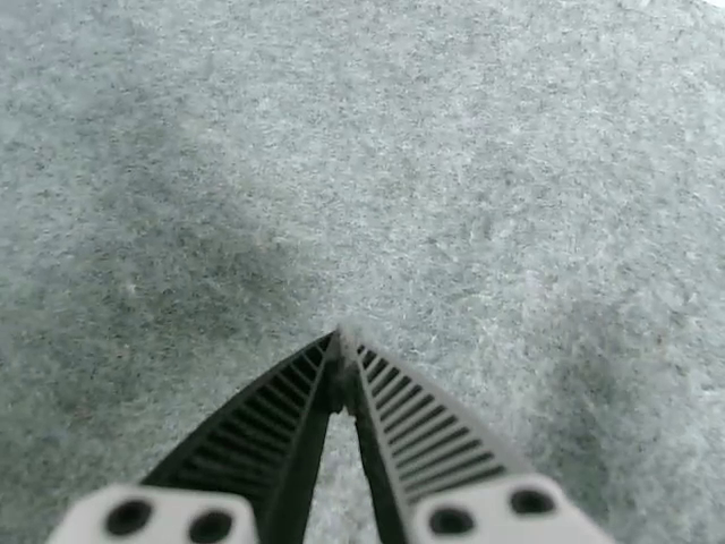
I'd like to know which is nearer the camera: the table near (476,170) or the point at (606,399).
the point at (606,399)
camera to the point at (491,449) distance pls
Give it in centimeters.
8.7 centimeters
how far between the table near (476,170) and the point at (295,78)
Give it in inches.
3.9 inches
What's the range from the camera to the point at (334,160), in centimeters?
23.3 centimeters
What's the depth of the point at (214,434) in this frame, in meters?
0.094 meters
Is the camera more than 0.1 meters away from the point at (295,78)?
yes
